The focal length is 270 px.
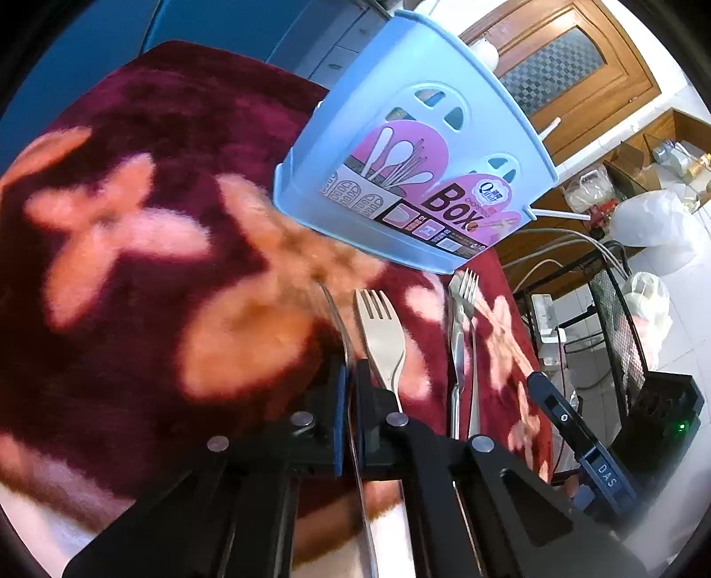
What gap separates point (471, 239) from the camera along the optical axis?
0.677 ft

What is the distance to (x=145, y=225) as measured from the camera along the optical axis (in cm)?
9.6

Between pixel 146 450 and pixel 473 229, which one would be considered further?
pixel 473 229

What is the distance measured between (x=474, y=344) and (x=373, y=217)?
0.469 feet

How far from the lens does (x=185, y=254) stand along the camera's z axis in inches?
4.13

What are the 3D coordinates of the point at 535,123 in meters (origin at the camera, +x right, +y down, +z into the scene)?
(0.980, -0.932, 1.010)

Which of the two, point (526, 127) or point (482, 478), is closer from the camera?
point (482, 478)

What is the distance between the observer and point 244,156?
15.7 cm

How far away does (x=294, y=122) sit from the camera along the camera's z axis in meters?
0.218

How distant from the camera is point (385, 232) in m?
0.181

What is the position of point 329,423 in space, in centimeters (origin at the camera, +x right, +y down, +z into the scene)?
(-0.8, 4.0, 7.9)

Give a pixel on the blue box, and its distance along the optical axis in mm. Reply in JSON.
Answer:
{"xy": [413, 147], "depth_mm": 122}

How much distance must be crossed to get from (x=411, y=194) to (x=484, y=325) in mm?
168

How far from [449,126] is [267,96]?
8.26 inches

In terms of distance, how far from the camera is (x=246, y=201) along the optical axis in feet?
0.464

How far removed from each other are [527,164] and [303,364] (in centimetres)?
17.3

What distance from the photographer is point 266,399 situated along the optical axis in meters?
0.100

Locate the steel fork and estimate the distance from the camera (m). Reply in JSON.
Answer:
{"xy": [342, 329], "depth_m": 0.140}
